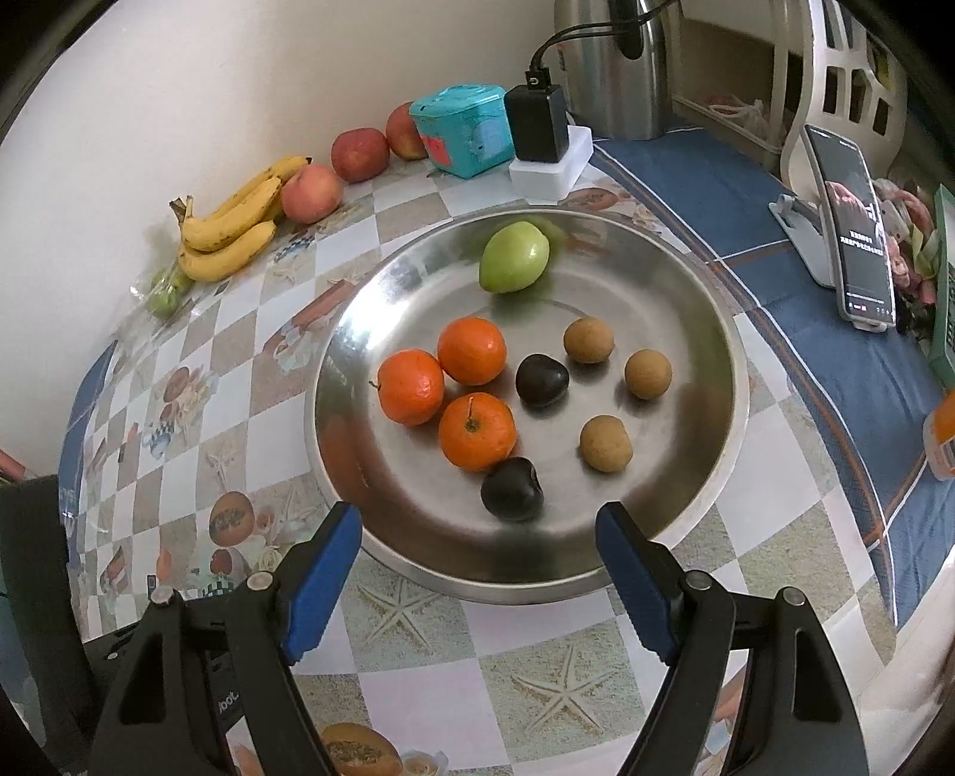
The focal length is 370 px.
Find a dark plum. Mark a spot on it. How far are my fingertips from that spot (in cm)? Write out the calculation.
Where the fingertips would meet: at (478, 511), depth: about 12.9 cm
Dark plum: at (512, 489), depth: about 15.7 cm
Ahead = object depth - fingertip depth = 15.7 - 12.9 = 2.8 cm
Right of the fingertips: about 1.5 cm
Down from the fingertips: about -0.2 cm
Total distance = sqrt(ahead^2 + right^2 + down^2) = sqrt(2.8^2 + 1.5^2 + (-0.2)^2) = 3.2 cm
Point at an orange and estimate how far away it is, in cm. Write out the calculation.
Pixel: (477, 431)
Edges: (441, 449), (511, 414)
Size in pixels = sqrt((511 - 441)^2 + (449 - 414)^2) = 78 px
Physical size: about 3.7 cm
Depth = focal length * physical size / size in pixels = 370 * 3.7 / 78 = 17.6 cm
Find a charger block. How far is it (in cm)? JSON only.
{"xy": [537, 122], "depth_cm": 21.5}
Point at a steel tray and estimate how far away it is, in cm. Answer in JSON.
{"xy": [704, 495], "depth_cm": 12.2}
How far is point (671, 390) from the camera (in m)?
0.176
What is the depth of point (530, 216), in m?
0.221
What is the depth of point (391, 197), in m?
0.328
